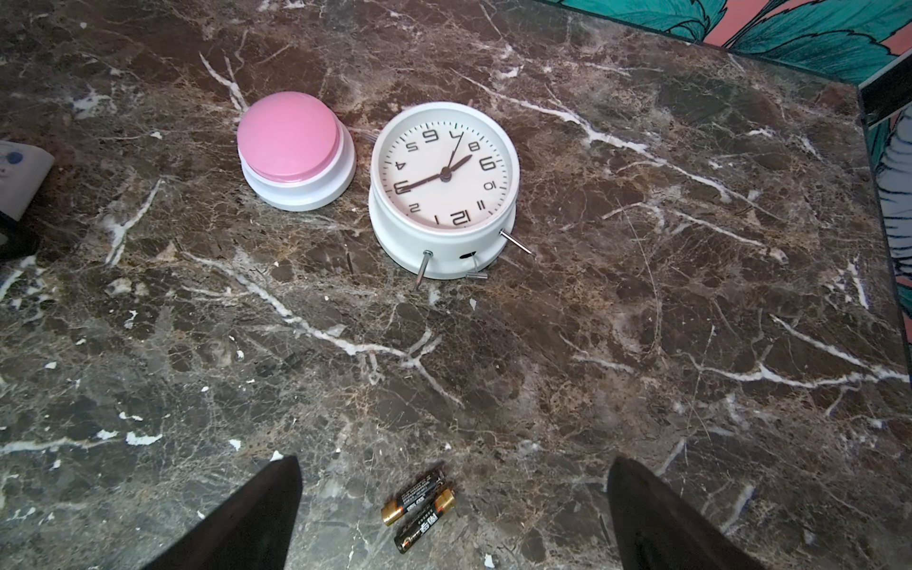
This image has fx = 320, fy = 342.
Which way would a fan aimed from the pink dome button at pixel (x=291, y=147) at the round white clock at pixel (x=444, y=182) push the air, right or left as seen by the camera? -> right
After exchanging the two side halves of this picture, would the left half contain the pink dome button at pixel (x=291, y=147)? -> no
